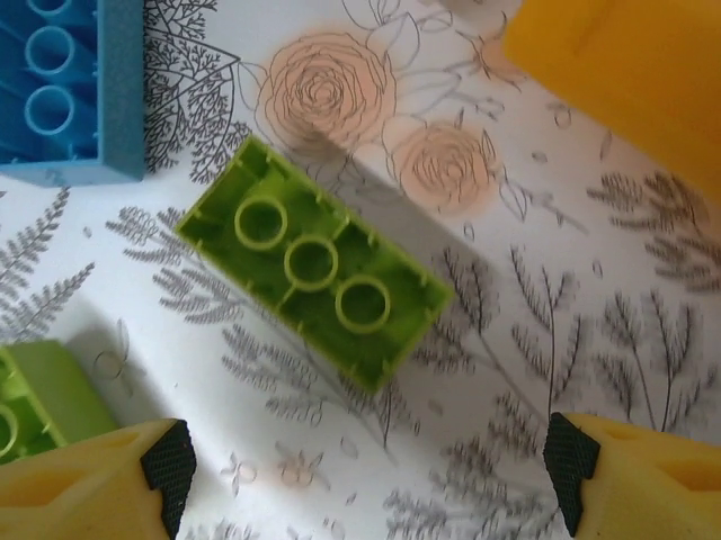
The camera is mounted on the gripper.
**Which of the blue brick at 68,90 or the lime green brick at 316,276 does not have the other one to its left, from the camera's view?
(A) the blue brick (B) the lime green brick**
A

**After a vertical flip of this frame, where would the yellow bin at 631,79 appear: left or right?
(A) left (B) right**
B

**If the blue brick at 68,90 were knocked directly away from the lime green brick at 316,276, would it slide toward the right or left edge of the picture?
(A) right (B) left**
B

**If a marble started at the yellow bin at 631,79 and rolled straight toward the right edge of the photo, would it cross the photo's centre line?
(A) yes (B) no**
B

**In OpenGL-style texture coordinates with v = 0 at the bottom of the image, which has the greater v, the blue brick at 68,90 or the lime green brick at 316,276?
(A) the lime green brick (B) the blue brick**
B

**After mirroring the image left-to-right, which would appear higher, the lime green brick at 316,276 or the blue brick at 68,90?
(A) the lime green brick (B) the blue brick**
B

